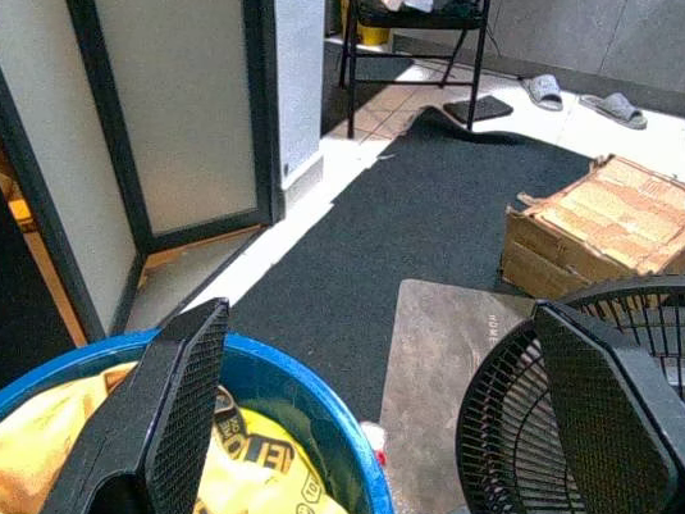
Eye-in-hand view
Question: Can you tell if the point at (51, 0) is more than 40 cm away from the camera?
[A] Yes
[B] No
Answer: [A] Yes

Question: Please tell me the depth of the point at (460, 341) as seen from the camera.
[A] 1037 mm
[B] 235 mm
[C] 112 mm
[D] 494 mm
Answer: [A] 1037 mm

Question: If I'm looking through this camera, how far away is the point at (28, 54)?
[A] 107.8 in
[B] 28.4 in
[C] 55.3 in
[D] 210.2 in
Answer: [B] 28.4 in

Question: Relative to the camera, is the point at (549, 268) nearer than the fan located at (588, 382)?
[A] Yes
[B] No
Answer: [B] No

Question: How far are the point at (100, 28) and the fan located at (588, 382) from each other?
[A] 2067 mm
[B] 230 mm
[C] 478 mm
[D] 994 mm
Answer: [D] 994 mm

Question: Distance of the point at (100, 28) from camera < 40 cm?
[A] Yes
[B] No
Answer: [B] No

